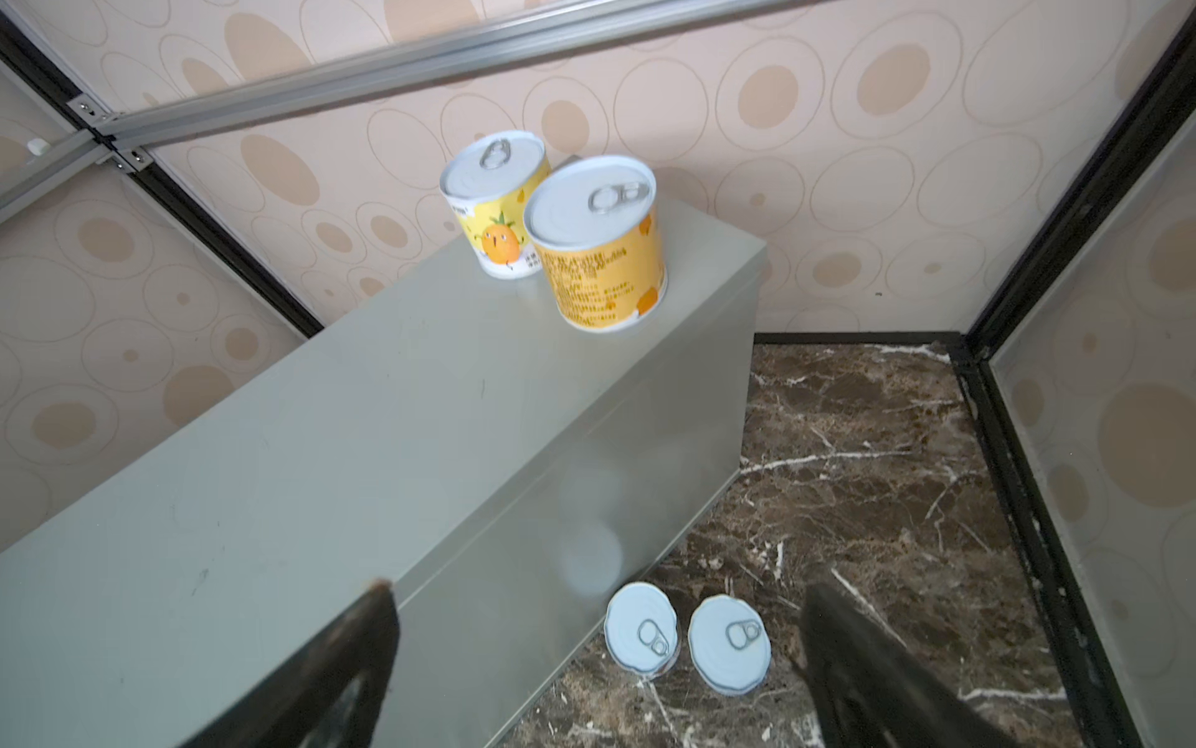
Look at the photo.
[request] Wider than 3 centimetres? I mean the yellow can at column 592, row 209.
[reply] yep
